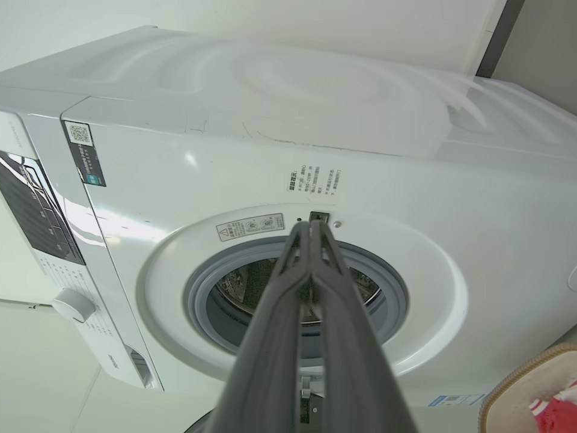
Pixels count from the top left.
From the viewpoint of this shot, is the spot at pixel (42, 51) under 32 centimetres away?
No.

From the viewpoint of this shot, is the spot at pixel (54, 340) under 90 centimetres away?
No.

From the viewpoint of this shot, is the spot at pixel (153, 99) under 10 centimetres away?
No.

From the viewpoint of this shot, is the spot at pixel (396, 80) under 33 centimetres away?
No.

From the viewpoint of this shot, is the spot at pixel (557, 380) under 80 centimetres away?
Yes.

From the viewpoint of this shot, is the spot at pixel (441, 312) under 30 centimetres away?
No.

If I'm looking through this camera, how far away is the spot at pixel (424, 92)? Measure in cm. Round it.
About 48 centimetres.

